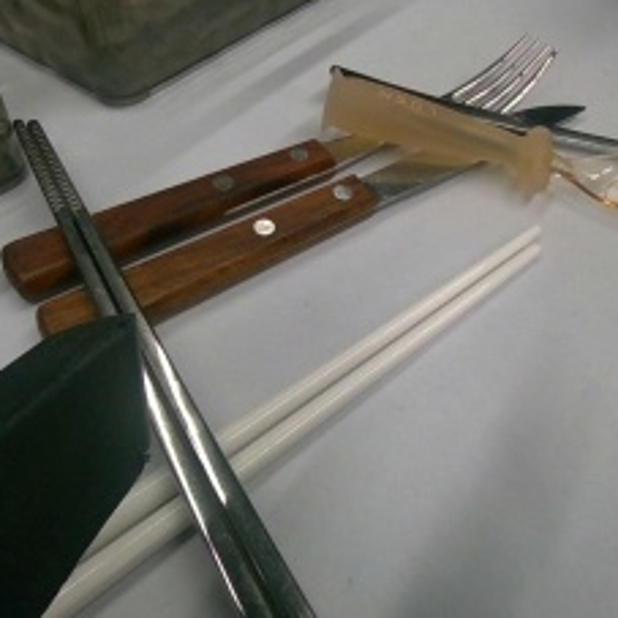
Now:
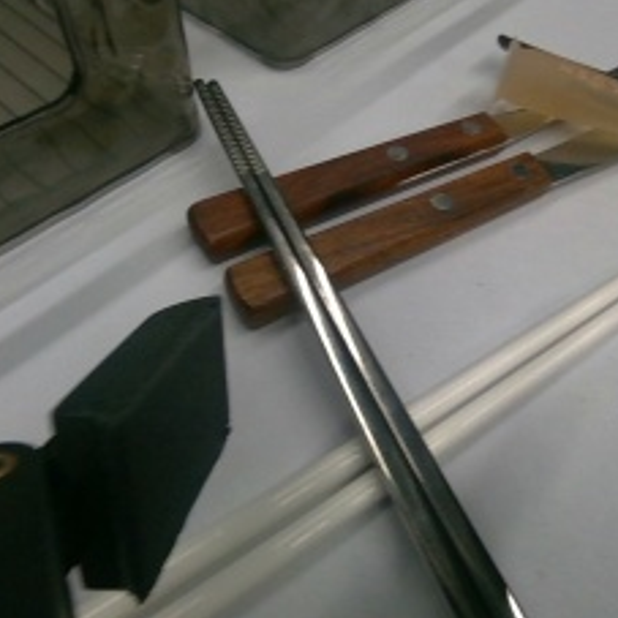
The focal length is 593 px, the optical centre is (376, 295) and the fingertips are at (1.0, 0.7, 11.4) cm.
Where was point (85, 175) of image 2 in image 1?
out of view
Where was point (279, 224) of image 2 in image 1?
[93, 261]
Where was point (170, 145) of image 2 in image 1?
out of view
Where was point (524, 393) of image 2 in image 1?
[340, 405]
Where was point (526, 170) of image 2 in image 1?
[350, 192]
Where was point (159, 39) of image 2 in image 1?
out of view
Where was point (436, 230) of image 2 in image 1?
[258, 255]
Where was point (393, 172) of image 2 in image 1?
[219, 202]
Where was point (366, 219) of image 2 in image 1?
[186, 249]
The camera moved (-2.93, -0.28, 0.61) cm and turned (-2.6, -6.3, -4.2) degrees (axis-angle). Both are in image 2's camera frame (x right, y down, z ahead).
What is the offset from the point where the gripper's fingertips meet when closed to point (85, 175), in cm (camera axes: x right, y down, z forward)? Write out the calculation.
Match in image 1: out of view, so can't triangulate
Depth ≈ 15.8 cm
Right of the camera = (x - centre x) · depth / focal length = (85 - 376) · 15.8 / 593 = -7.8 cm
Down from the camera = (y - centre y) · depth / focal length = (175 - 295) · 15.8 / 593 = -3.2 cm
Offset = (right, down, depth) - fingertips = (-7.8, -3.2, 15.8) - (1.0, 0.7, 11.4) = (-8.8, -3.9, 4.4) cm
Between the fingers? no
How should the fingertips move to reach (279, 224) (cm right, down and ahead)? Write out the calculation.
Match in image 1: (93, 261)
Lens distortion: small
Without the rotation = (93, 261) rotated by (2.6, 6.3, 4.2) degrees = (172, 218)
Shift in x = 172 - 279 = -107 px
Pixels from centre = 172 - 376 = -204 px
Depth = (focal length · move right - pixels from centre · move ahead) / shift = (593 · (-2.93) - (-204) · 0.61) / (-107) = (-1737.49 - (-124.44)) / (-107) = -1613.05 / (-107) = 15.1 cm
Right of the camera = (x - centre x) · depth / focal length = (279 - 376) · 15.1 / 593 = -2.5 cm
Down from the camera = (y - centre y) · depth / focal length = (224 - 295) · 15.1 / 593 = -1.8 cm
Offset = (right, down, depth) - fingertips = (-2.5, -1.8, 15.1) - (1.0, 0.7, 11.4) = (-3.5, -2.5, 3.7) cm
Between the fingers? no
